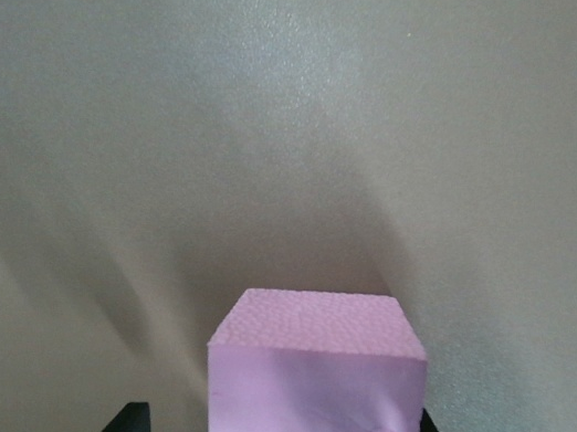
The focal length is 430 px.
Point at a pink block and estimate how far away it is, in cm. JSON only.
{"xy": [318, 372], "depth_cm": 11.5}
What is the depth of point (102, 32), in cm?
15.7
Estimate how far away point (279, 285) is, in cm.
17.3
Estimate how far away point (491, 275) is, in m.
0.168
